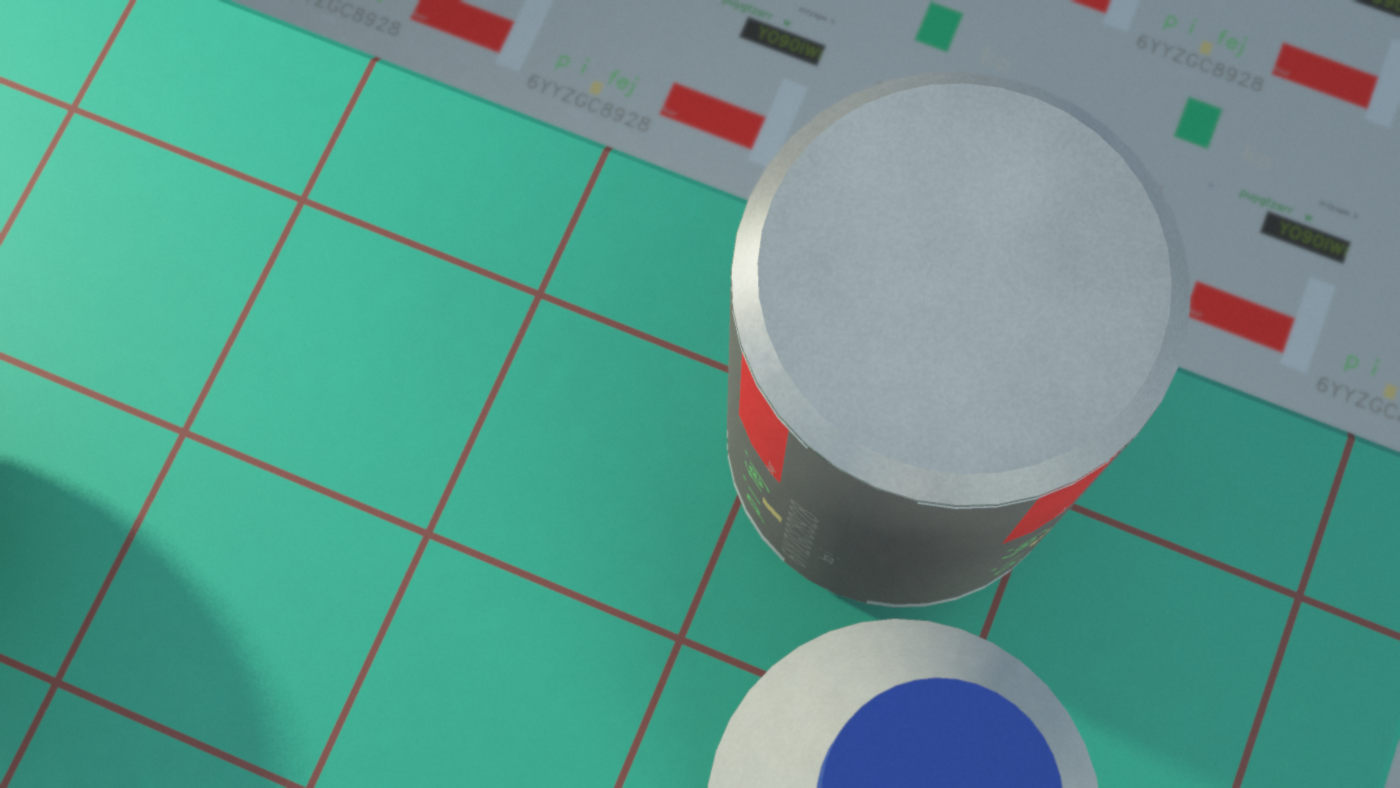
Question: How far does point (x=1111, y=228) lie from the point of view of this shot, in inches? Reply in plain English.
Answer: 11.4 inches, roughly.

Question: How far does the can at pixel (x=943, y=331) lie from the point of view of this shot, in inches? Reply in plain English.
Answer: 11.2 inches, roughly.

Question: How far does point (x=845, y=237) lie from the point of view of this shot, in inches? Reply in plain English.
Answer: 11.4 inches, roughly.

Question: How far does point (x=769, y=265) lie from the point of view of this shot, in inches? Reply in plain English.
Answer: 11.3 inches, roughly.

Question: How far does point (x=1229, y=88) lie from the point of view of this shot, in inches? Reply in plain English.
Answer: 52.6 inches, roughly.

